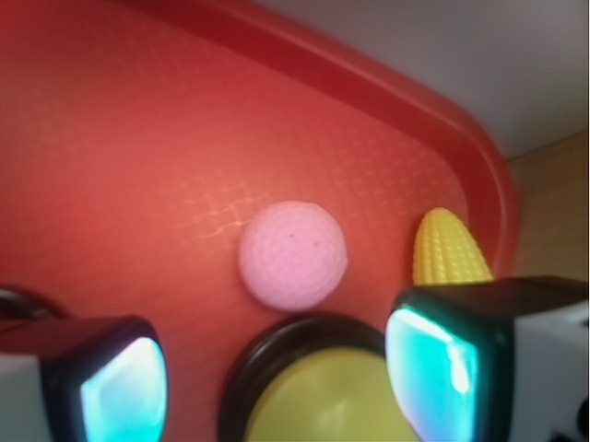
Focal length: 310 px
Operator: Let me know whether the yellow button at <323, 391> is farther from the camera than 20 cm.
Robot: no
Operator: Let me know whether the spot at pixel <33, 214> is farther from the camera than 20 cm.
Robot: no
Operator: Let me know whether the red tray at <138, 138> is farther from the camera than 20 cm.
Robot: no
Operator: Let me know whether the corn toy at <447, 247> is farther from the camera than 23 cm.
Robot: no
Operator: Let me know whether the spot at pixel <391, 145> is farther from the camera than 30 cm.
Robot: no
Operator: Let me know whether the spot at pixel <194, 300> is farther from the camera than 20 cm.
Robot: no
